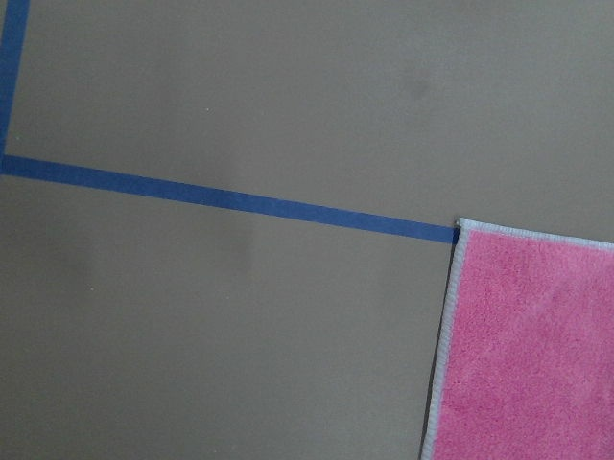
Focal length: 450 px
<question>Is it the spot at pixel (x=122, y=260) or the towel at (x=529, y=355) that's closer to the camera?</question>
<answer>The spot at pixel (x=122, y=260).</answer>
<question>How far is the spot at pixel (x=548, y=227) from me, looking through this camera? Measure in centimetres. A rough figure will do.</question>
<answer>Roughly 30 centimetres.</answer>
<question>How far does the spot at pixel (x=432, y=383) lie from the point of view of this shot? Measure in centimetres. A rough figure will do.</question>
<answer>Roughly 28 centimetres.</answer>
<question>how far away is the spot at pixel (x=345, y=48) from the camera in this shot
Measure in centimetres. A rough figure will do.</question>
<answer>Roughly 26 centimetres.</answer>
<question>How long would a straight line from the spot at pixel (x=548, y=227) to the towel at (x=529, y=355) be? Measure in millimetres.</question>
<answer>Roughly 86 millimetres.</answer>
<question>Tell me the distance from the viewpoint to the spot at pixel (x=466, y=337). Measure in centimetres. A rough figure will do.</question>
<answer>Roughly 28 centimetres.</answer>
